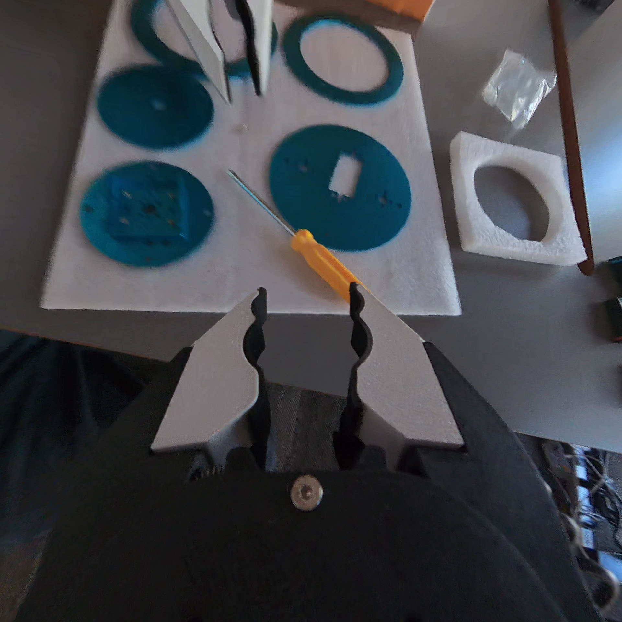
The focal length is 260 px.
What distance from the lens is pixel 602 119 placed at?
318 millimetres

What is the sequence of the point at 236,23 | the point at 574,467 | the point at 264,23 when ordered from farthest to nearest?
the point at 574,467, the point at 236,23, the point at 264,23

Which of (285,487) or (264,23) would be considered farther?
(264,23)

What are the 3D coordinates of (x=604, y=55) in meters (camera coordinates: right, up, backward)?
(0.402, 0.350, -0.358)

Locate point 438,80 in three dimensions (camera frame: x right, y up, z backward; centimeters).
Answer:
(13.5, 24.5, -27.7)

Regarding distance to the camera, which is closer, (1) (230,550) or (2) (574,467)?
(1) (230,550)

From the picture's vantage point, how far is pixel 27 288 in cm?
15.6

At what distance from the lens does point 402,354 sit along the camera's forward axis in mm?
88

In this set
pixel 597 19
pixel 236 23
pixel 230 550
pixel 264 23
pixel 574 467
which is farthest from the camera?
pixel 574 467

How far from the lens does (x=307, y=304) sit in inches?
7.27

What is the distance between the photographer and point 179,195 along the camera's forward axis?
18.2 cm

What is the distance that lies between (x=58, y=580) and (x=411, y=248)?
0.230 meters

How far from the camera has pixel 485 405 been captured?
0.071 meters

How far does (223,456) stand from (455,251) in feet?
0.767

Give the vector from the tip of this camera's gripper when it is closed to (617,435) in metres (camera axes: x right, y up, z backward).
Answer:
(0.248, -0.113, -0.057)

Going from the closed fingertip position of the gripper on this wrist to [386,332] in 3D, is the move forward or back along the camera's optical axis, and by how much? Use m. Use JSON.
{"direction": "back", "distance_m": 0.055}

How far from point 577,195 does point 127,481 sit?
1.380 ft

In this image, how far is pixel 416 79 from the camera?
0.875 ft

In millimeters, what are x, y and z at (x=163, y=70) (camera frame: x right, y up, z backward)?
(-118, 192, -208)

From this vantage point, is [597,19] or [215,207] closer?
[215,207]

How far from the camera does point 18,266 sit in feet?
0.518

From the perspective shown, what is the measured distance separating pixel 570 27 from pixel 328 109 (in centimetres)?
42.2

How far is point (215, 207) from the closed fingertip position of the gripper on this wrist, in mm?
99

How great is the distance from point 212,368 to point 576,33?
628mm

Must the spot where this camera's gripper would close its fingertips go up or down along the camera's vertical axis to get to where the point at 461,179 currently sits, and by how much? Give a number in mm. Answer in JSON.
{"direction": "up", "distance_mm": 103}

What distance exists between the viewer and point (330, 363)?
0.180m

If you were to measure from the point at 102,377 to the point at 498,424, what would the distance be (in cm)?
38.5
